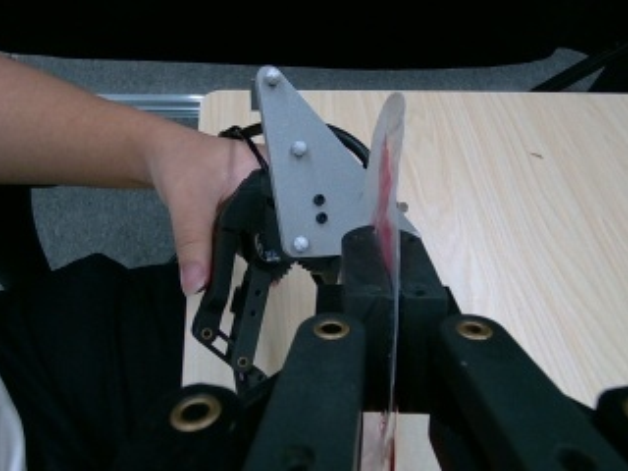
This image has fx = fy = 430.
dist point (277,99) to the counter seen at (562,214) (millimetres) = 386
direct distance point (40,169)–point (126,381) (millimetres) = 209
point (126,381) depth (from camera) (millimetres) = 392
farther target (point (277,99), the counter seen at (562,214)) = counter seen at (562,214)
